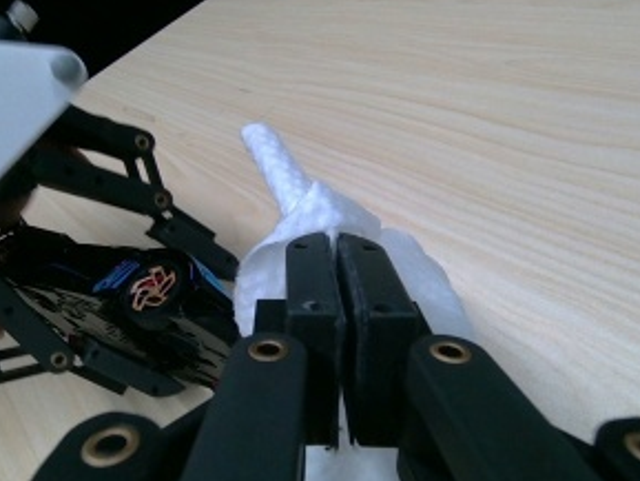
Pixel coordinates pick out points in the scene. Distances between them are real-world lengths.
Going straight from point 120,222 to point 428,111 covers 20 cm.
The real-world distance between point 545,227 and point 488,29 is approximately 17 cm.
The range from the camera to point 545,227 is 20 cm.
